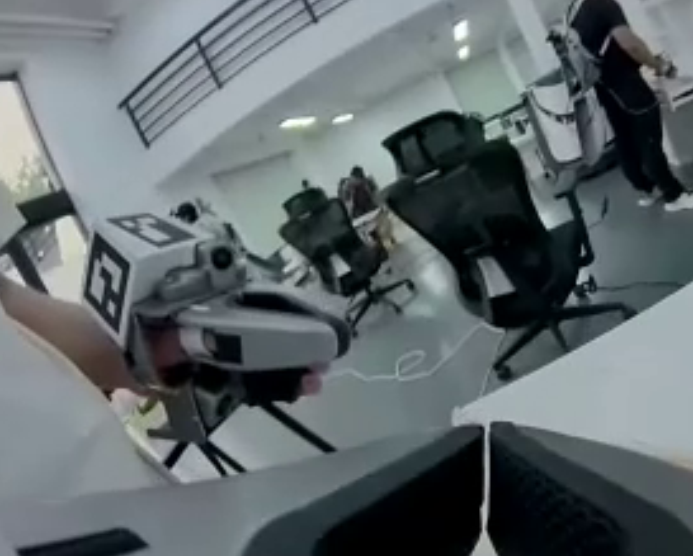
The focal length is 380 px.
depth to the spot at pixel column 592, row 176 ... 2.91 m.
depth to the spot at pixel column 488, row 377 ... 1.70 m.
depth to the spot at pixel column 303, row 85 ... 4.65 m.
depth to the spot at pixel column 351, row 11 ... 3.92 m.
